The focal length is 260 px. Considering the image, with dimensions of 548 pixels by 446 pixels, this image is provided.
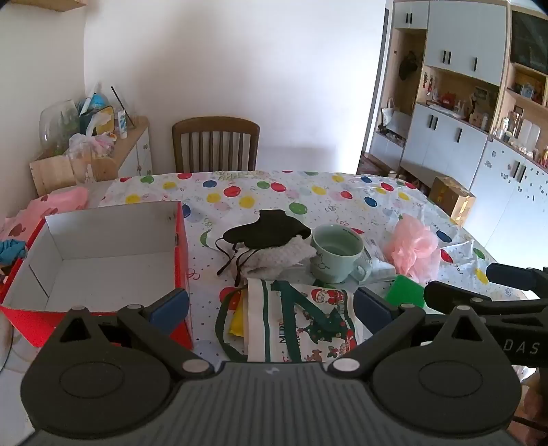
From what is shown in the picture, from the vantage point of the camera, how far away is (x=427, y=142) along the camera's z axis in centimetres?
216.1

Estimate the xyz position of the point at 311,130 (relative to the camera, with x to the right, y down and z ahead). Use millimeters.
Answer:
(229, -564, 1395)

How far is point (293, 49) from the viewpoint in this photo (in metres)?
1.084

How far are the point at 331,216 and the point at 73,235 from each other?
1.817 feet

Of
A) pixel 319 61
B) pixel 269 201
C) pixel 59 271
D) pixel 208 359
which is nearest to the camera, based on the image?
pixel 208 359

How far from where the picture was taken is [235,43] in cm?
100.7

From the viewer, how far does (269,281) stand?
0.367m

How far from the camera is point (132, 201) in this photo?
1.878 feet

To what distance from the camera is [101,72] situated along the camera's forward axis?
0.881m

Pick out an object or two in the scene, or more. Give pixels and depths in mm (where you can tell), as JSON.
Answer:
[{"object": "open red box", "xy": [103, 261], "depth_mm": 404}, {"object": "Christmas-print cloth", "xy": [301, 319], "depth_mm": 336}, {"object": "pink mesh pouf", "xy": [414, 247]}, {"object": "white fluffy cloth", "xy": [281, 261], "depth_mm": 363}]

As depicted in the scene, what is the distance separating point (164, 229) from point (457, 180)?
2440 millimetres

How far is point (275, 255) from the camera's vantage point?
1.194 ft

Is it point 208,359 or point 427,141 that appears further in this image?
point 427,141

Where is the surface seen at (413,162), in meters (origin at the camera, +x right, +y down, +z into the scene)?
(1.530, -0.717, 2.423)

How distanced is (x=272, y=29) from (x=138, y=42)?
0.662m

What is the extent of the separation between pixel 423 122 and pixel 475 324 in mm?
2813

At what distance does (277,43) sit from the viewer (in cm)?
104.8

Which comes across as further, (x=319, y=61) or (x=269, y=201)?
(x=319, y=61)
